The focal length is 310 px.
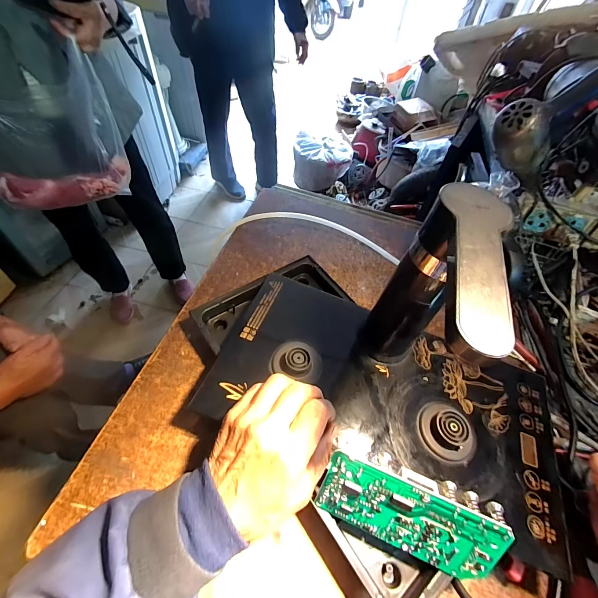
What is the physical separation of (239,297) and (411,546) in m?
0.315

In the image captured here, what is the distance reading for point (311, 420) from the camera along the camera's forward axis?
0.817ft

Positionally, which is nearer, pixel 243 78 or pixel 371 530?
pixel 371 530

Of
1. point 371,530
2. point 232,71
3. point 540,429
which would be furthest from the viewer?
point 232,71

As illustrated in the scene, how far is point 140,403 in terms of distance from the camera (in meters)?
0.344

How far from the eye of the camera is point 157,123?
5.057ft

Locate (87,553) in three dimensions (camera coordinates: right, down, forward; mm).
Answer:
(-154, 185, 224)

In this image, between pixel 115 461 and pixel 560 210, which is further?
pixel 560 210

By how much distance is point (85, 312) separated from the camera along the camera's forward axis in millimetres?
1276

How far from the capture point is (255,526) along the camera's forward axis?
0.770ft

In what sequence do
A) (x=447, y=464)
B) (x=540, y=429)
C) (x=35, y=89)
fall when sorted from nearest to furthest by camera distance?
(x=447, y=464) < (x=540, y=429) < (x=35, y=89)

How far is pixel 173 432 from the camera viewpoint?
1.086 feet

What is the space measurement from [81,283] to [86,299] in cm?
8.4

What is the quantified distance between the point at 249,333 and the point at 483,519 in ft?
0.885

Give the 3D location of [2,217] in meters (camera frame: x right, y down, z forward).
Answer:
(-1.075, -0.295, 1.119)

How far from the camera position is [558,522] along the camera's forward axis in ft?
0.931

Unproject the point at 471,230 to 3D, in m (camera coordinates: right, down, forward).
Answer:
(0.113, -0.045, 0.202)

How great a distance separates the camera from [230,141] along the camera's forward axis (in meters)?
1.754

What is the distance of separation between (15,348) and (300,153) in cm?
143.5

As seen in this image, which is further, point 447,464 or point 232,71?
point 232,71

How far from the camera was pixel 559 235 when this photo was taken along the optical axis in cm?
45.3

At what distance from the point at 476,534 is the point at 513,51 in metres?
1.589

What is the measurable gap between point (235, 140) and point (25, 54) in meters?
1.211
